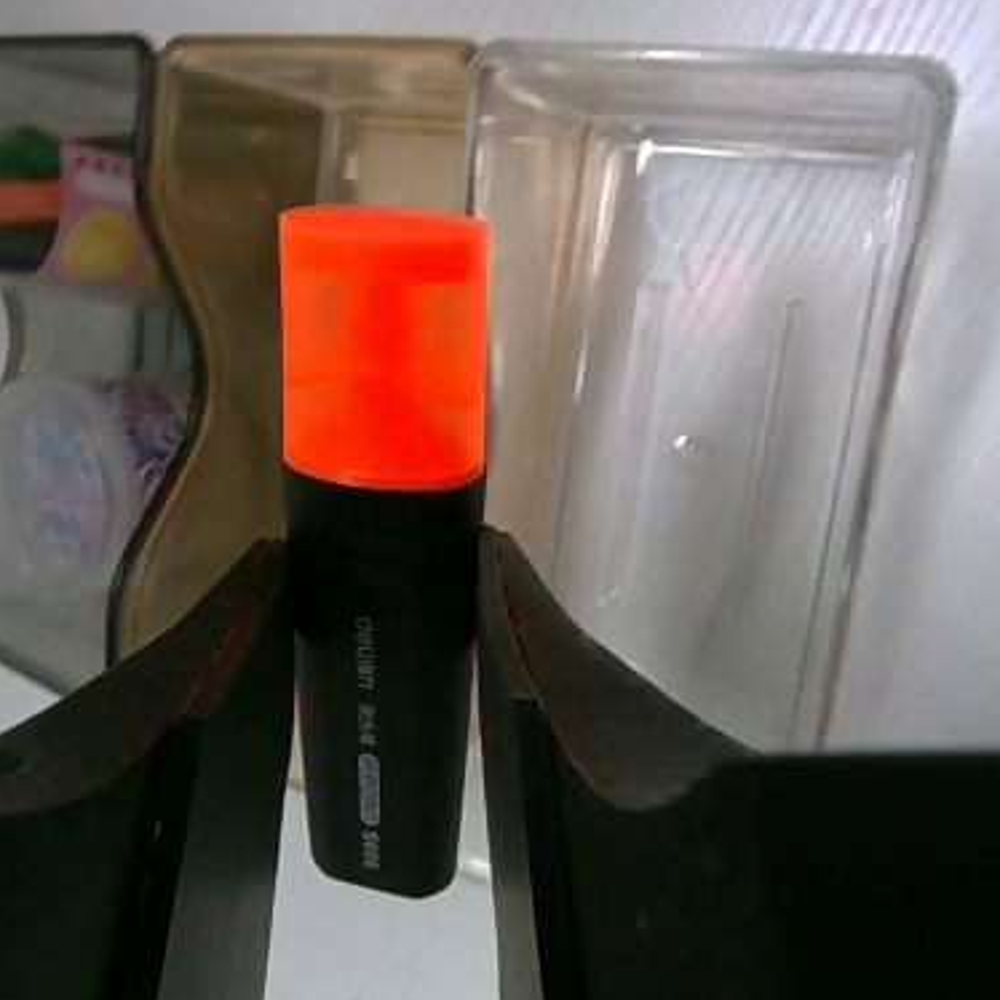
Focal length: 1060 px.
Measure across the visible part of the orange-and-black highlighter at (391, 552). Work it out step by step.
True size: about 2.4 cm
Opposite edges: (287, 552), (474, 552)
Size in the image = 474 - 287 = 187 px
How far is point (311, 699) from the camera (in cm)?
14.6
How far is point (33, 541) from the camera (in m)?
0.276
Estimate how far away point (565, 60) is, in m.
0.191
